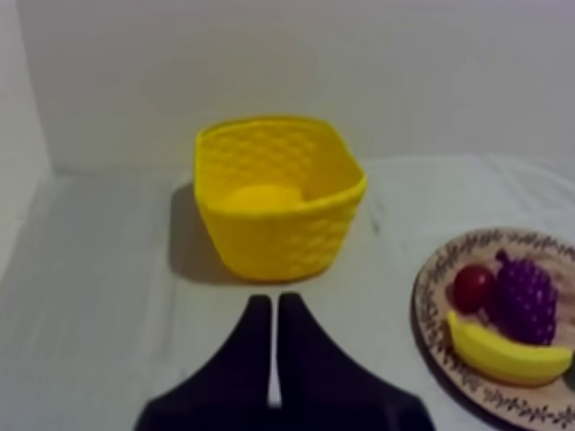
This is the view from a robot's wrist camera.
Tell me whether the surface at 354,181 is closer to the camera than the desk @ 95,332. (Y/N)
N

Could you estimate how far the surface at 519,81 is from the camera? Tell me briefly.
Looks like 71.6 centimetres.

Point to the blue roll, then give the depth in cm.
No blue roll in view, so I can't say.

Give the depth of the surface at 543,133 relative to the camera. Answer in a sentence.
I'd say 77.2 centimetres.

